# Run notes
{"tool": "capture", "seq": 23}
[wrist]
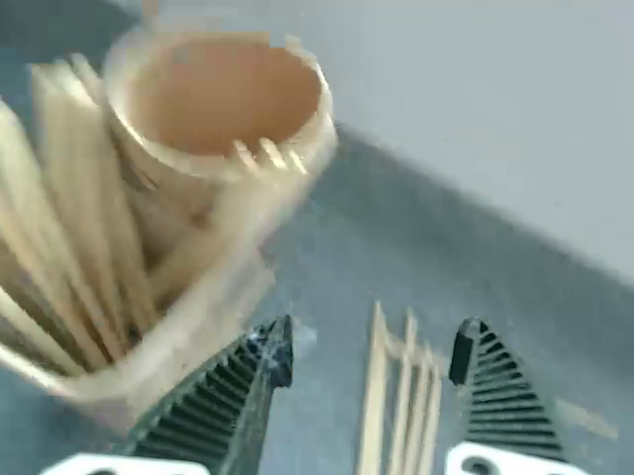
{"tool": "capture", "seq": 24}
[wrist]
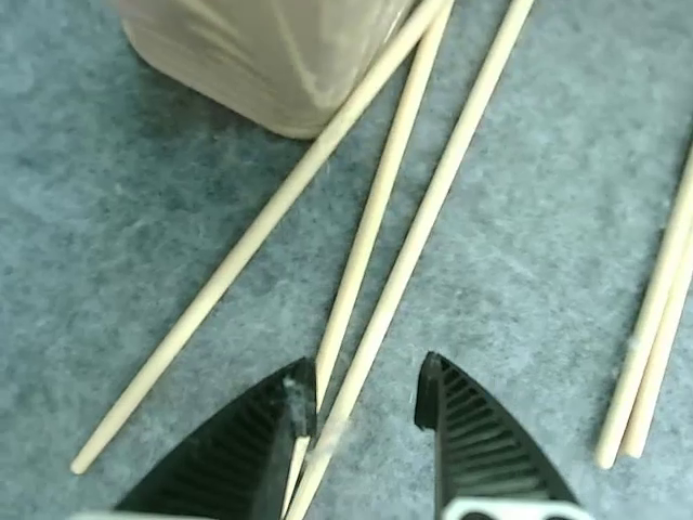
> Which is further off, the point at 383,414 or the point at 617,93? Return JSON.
{"result": "point at 383,414"}
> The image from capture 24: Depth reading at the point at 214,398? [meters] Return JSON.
{"result_m": 0.161}
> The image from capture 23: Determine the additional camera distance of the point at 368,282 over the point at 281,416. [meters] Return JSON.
{"result_m": 0.074}
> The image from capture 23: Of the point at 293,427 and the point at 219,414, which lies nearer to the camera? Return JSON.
{"result": "point at 219,414"}
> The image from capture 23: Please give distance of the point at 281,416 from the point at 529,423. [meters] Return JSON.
{"result_m": 0.229}
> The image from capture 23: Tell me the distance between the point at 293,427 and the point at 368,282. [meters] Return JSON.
{"result_m": 0.127}
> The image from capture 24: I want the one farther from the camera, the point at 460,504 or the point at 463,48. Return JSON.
{"result": "point at 463,48"}
